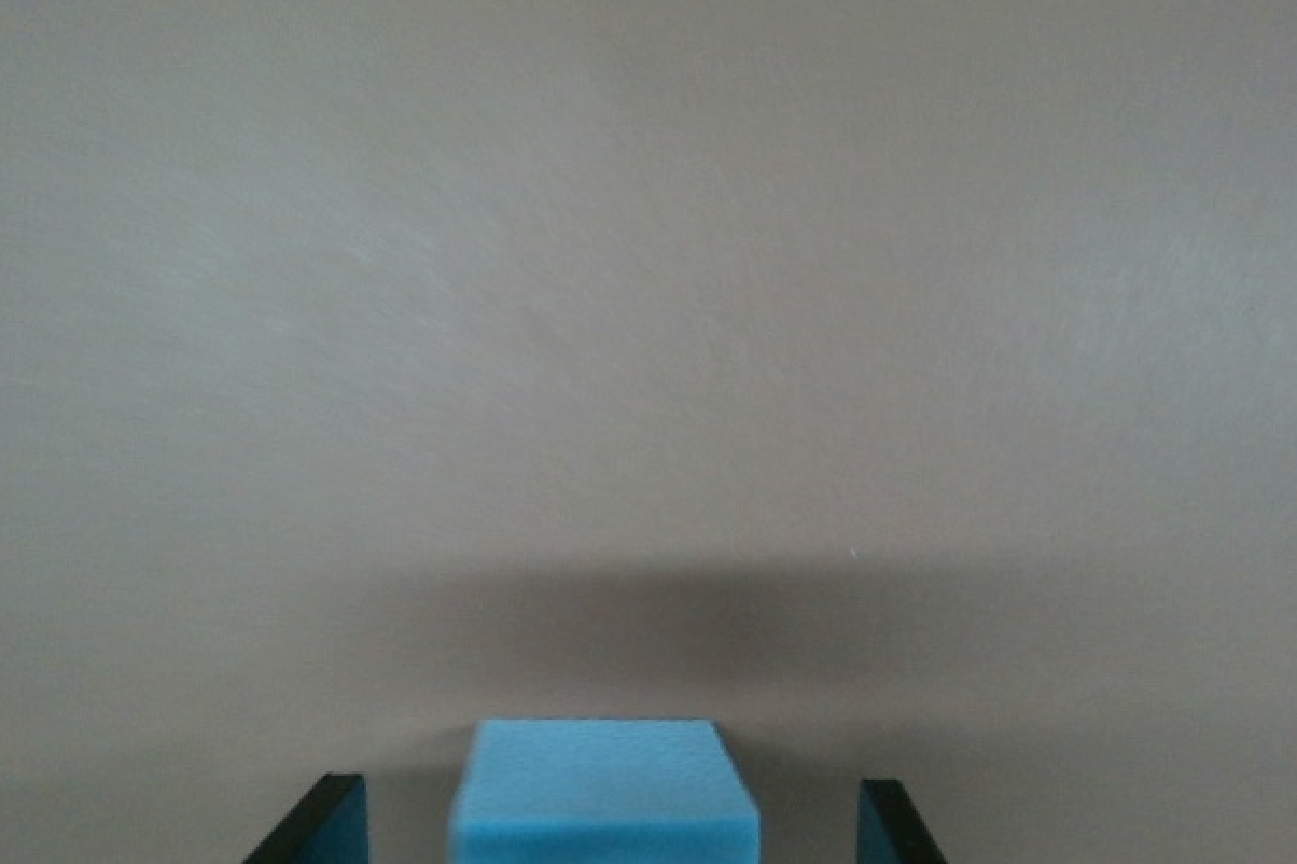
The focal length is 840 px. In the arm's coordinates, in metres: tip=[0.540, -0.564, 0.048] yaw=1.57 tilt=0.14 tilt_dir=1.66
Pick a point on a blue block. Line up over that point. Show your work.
Blue block: pixel (604, 841)
Going straight down, the gripper lands at: (615, 794)
Gap right in the picture ≈ -0.004 m
Gap up in the picture ≈ 0.001 m
Picture right, in the arm's axes = (cos(yaw), sin(yaw)) = (cos(1.57), sin(1.57)) = (0.001, 1.000)
Picture up, in the arm's axes = (-sin(yaw), cos(yaw)) = (-1.000, 0.001)
Move = gap right × picture right + gap up × picture up = -0.004 × (0.001, 1.000) + 0.001 × (-1.000, 0.001) = (-0.001, -0.004) m
New position = tip + move = (0.540, -0.564) + (-0.001, -0.004) = (0.539, -0.568) m
Length of the move = √((-0.001)² + (-0.004)²) = 0.004 m
Lined up already (within 0.02 m)? 0.004 < 0.02, so yes
